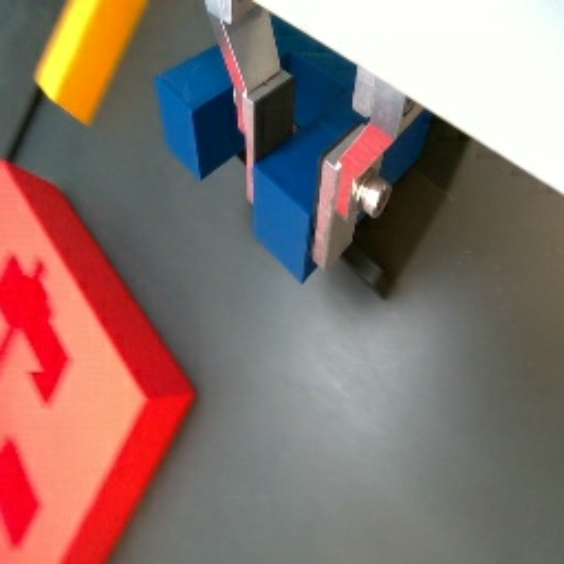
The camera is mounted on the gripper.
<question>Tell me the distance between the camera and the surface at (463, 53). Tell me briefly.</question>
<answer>Estimated at 62 mm.</answer>
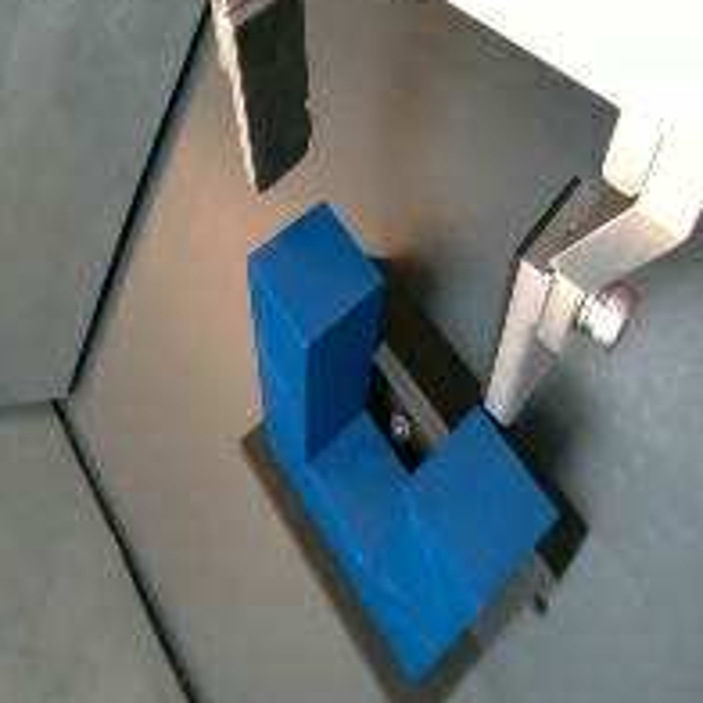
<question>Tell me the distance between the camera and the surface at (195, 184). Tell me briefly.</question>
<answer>Estimated at 316 mm.</answer>
